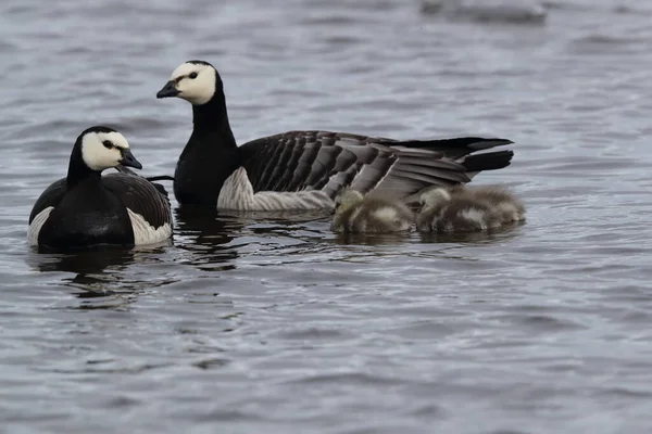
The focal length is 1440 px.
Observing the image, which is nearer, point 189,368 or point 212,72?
point 189,368

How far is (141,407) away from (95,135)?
378 centimetres

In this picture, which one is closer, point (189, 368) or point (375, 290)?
point (189, 368)

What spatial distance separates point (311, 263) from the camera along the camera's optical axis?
9789 mm

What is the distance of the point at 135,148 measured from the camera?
596 inches

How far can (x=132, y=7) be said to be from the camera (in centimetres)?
2434

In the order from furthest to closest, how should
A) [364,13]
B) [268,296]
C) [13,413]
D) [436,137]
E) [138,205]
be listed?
1. [364,13]
2. [436,137]
3. [138,205]
4. [268,296]
5. [13,413]

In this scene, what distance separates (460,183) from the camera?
11906 mm

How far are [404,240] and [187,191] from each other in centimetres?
259

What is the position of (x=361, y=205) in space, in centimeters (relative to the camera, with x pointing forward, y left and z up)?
(1088, -27, 9)

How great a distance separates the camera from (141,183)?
10914 millimetres

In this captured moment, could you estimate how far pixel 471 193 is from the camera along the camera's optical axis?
1117 cm

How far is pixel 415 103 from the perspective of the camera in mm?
17141

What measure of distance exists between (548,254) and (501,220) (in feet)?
3.33

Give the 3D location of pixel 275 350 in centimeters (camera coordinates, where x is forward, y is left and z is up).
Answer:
(759, 27, -71)

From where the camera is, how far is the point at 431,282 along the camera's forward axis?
29.7 feet

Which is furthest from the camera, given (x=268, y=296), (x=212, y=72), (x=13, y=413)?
(x=212, y=72)

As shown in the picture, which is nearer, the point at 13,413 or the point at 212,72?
the point at 13,413

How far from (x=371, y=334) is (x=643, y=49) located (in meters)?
13.1

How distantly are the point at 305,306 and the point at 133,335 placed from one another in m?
1.13

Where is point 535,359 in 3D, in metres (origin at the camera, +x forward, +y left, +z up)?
(7.35, -1.07, -0.73)

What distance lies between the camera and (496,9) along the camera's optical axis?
72.5 feet

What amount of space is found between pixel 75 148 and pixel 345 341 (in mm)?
3322
